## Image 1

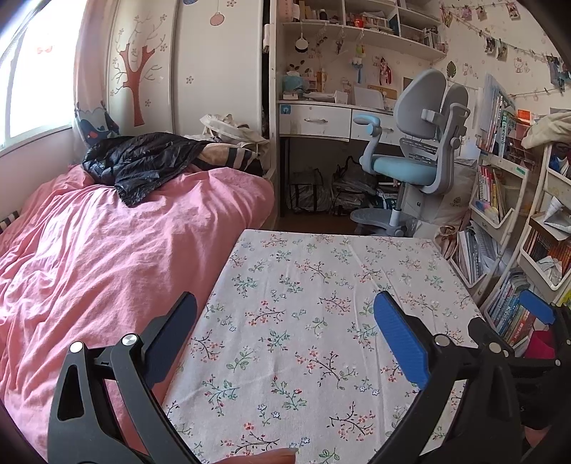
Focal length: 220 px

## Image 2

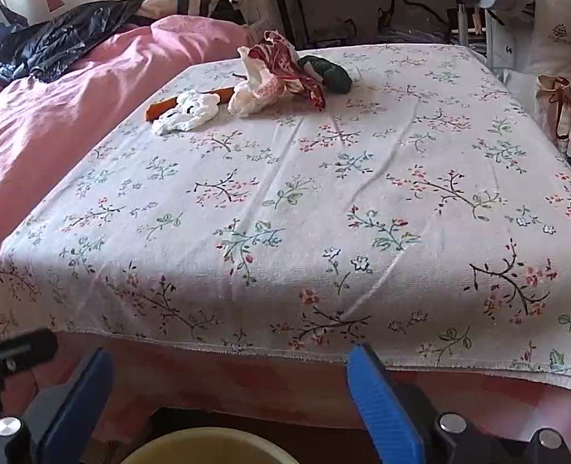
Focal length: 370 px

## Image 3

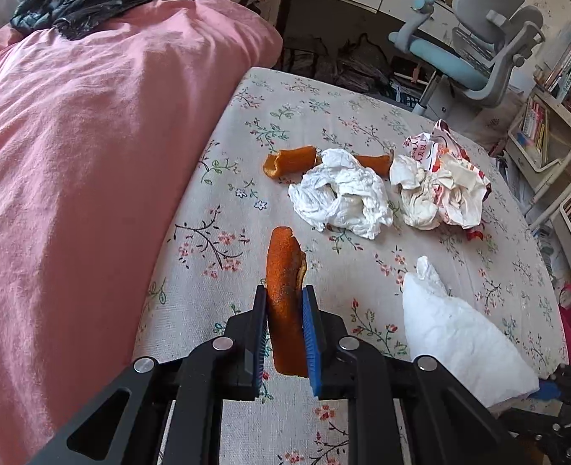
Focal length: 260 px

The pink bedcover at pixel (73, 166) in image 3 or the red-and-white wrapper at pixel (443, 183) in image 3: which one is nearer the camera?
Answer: the pink bedcover
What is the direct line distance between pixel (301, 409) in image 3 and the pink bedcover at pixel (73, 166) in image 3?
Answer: 19.1 cm
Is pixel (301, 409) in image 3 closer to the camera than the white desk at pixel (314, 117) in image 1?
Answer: yep
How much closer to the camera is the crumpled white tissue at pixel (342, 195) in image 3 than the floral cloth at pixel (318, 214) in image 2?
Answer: 3.5 cm
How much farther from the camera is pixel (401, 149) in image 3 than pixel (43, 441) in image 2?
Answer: 24.0 cm
